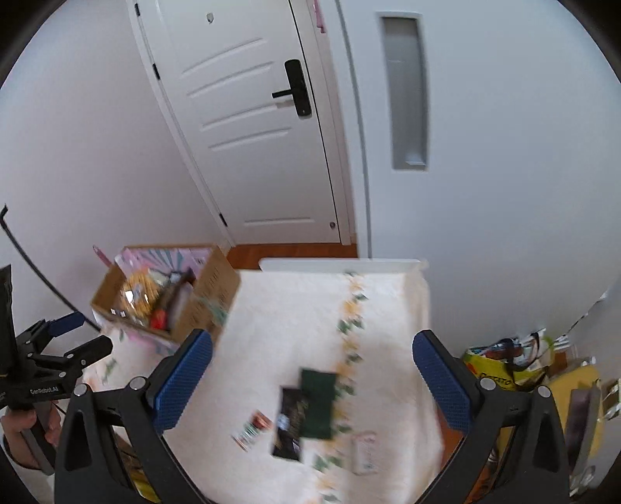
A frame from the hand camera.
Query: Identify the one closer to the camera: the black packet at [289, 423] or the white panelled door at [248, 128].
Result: The black packet
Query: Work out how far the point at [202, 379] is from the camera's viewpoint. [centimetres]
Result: 29.7 centimetres
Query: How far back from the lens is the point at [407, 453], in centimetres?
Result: 19.0 centimetres
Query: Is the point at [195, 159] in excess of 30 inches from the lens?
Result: Yes
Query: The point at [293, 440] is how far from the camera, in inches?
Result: 8.9 inches
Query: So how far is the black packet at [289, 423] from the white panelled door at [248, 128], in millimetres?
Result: 1157 millimetres
